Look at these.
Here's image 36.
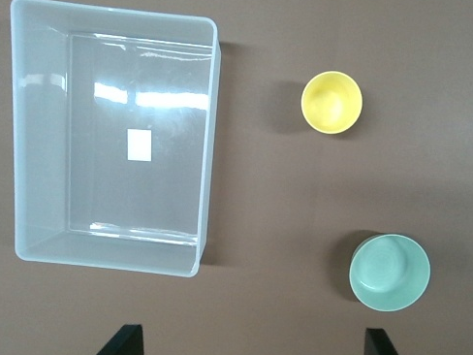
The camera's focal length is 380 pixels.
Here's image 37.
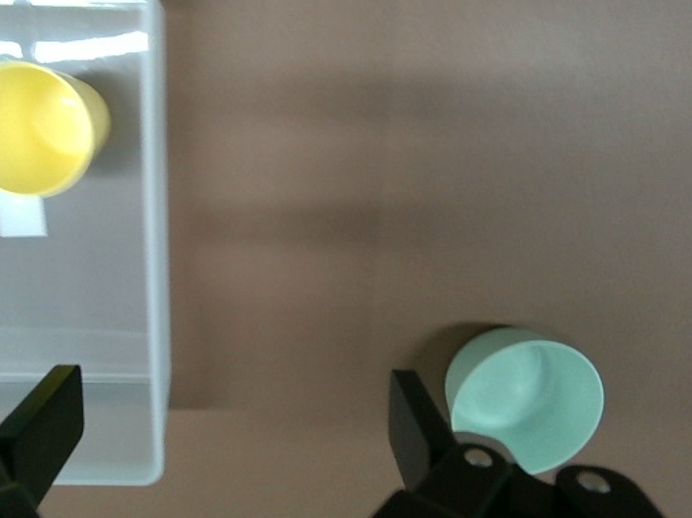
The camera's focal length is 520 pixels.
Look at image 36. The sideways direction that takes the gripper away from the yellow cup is left.
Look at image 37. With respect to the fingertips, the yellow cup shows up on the left side of the frame.
